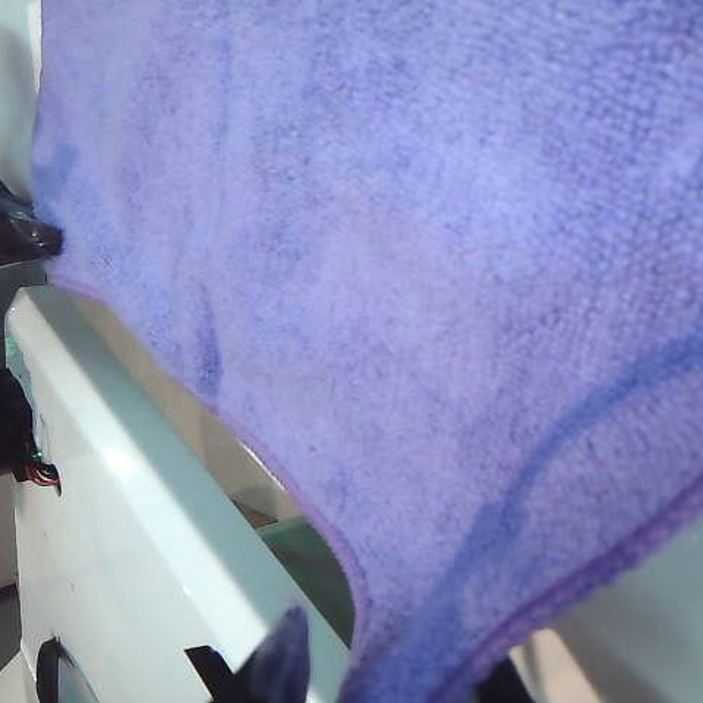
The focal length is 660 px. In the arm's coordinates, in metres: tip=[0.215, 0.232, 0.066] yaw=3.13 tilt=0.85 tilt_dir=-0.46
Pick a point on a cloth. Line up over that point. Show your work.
Cloth: at (459, 280)
Spot straight below the gripper: (514, 545)
Offset right in the image ≈ -0.017 m
Offset up in the image ≈ 0.044 m
Image right, in the arm's axes = (cos(yaw), sin(yaw)) = (cos(3.13), sin(3.13)) = (-1.000, 0.012)
Image up, in the arm's axes = (-sin(yaw), cos(yaw)) = (-0.012, -1.000)
Move = offset right · image right + offset up · image up = -0.017 · (-1.000, 0.012) + 0.044 · (-0.012, -1.000) = (0.016, -0.044) m
Goal = tip + move = (0.215, 0.232) + (0.016, -0.044) = (0.231, 0.188) m
Length of the move = √(0.016² + (-0.044)²) = 0.047 m
Lined up before moving (within 0.02 m)? 0.047 ≥ 0.02, so no
